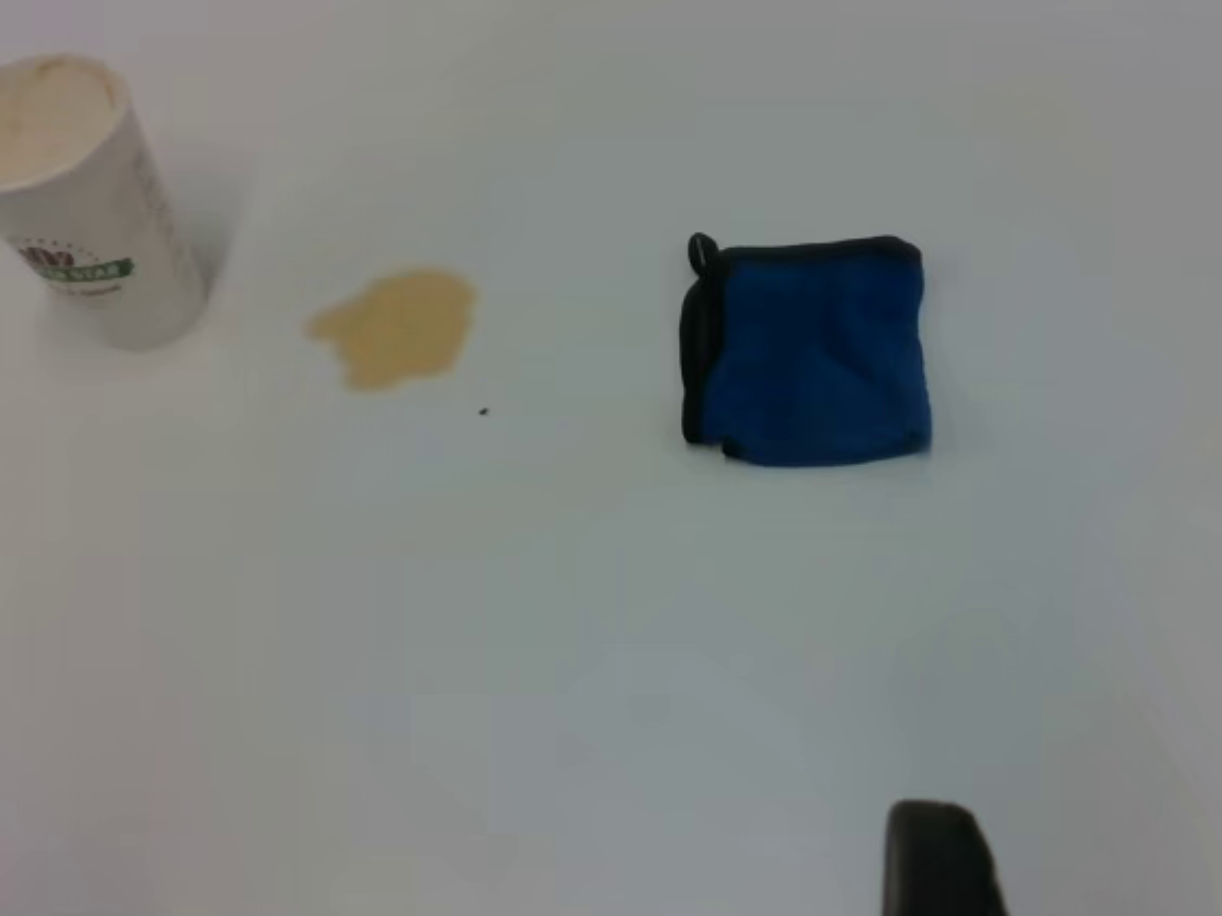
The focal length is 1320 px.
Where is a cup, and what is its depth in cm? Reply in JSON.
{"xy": [92, 207], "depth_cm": 55.4}
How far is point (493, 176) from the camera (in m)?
0.692
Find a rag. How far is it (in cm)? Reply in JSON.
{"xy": [808, 352], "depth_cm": 59.4}
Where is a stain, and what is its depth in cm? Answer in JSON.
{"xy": [396, 326], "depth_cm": 64.5}
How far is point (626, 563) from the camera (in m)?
0.562
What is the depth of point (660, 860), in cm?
49.5
